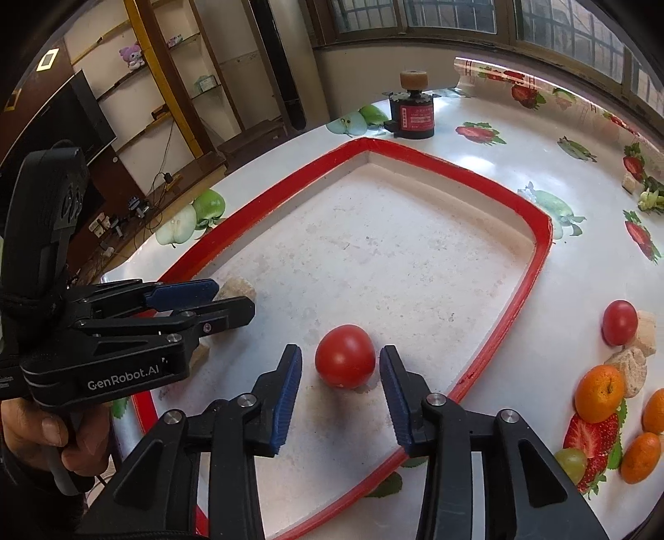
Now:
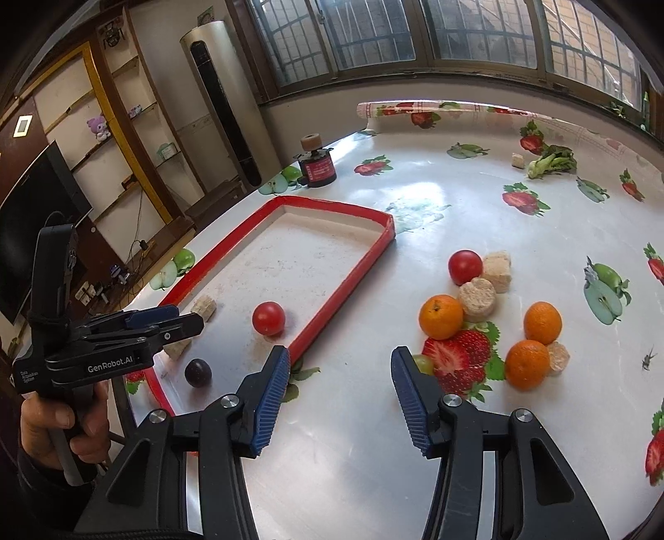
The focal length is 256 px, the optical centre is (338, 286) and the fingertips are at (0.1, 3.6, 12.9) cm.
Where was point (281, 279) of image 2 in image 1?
[376, 273]
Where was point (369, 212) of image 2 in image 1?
[511, 198]
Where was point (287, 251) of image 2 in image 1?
[381, 224]
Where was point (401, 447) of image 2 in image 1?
out of view
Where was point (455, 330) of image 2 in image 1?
[608, 415]
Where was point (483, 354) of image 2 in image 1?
[611, 439]
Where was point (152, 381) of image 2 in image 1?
[140, 404]
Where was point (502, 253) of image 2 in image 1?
[653, 317]
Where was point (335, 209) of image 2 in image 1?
[456, 177]
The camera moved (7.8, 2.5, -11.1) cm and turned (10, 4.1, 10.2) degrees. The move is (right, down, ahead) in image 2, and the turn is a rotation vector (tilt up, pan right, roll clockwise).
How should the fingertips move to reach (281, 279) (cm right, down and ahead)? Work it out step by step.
In image 1: (376, 273)
Lens distortion: small
With the camera's turn undone = (376, 273) rotated by (-10, -4.1, -10.2) degrees = (359, 313)
Parallax in x = 359 − 281 = 78 px
Pixels from centre = 359 − 338 = 21 px
Depth = (focal length × move right − pixels from centre × move ahead) / parallax = (256 × 7.8 − 21 × (-11.1)) / 78 = (1996.8 − (-233.1)) / 78 = 2229.9 / 78 = 28.6 cm
Right of the camera = (x − centre x) × depth / focal length = (281 − 338) × 28.6 / 256 = -6.4 cm
Down from the camera = (y − centre y) × depth / focal length = (279 − 286) × 28.6 / 256 = -0.8 cm
From the fingertips = (right, down, depth) − fingertips = (-6.4, -0.8, 28.6) − (0.1, 3.6, 12.9) = (-6.5, -4.4, 15.7) cm
Between the fingers? no
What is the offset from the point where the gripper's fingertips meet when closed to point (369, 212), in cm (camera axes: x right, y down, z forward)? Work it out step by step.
In image 1: (511, 198)
Lens distortion: too large to triangulate
Depth ≈ 28.5 cm
Right of the camera ≈ 3.6 cm
Down from the camera ≈ -8.4 cm
From the fingertips = (right, down, depth) − fingertips = (3.6, -8.4, 28.5) − (0.1, 3.6, 12.9) = (3.5, -12.0, 15.6) cm
Between the fingers? no
